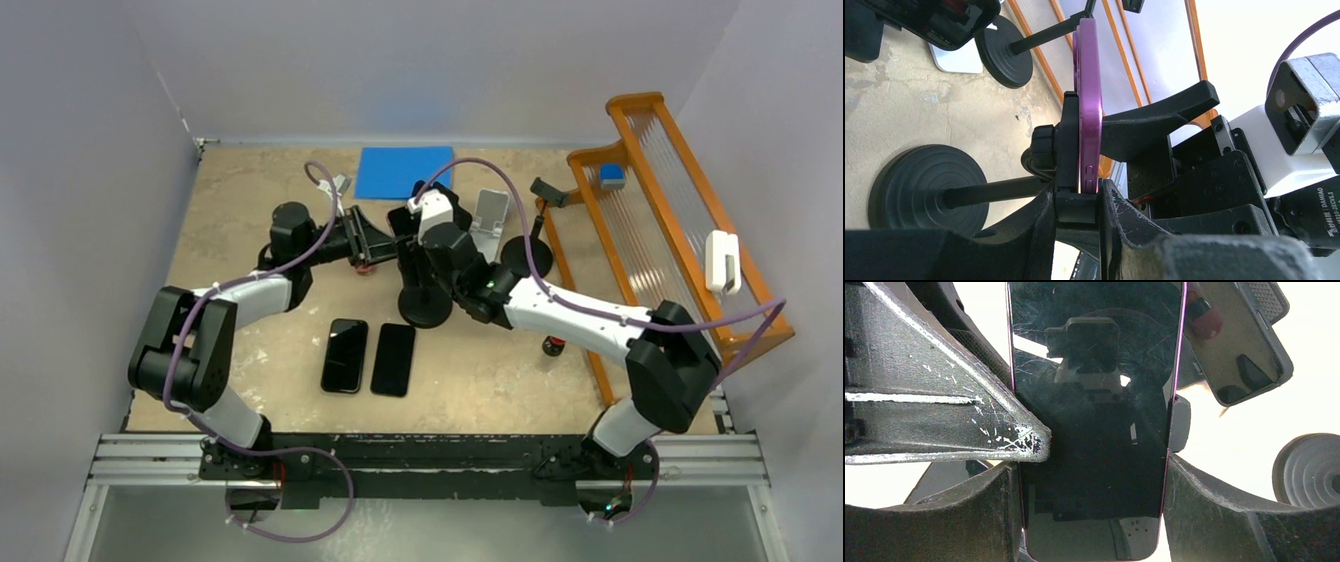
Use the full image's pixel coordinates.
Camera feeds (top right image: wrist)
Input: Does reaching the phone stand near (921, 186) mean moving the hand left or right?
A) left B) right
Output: A) left
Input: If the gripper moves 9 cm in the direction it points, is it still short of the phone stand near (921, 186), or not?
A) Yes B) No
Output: B) No
